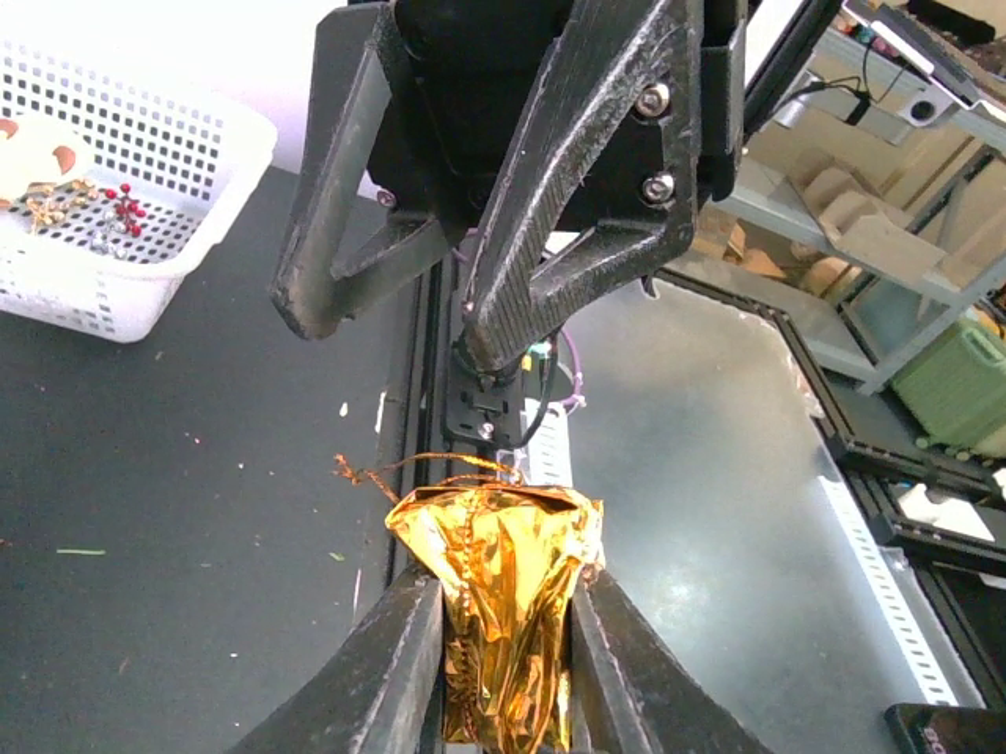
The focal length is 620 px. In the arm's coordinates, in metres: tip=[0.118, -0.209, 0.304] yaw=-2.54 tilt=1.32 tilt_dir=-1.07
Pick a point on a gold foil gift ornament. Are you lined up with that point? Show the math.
Gold foil gift ornament: pixel (508, 549)
Where the gripper would land if lowered straight down: (509, 595)
Error right in the image ~ -0.002 m
Error up in the image ~ 0.004 m
Image right, in the arm's axes = (cos(yaw), sin(yaw)) = (cos(-2.54), sin(-2.54)) = (-0.824, -0.566)
Image up, in the arm's axes = (-sin(yaw), cos(yaw)) = (0.566, -0.824)
Move = error right * image right + error up * image up = -0.002 * (-0.824, -0.566) + 0.004 * (0.566, -0.824) = (0.004, -0.002) m
New position = tip + move = (0.118, -0.209) + (0.004, -0.002) = (0.122, -0.211) m
Length of the move = sqrt(0.004**2 + (-0.002)**2) = 0.004 m
Lined up (within 0.02 m)? 0.004 < 0.02, so yes
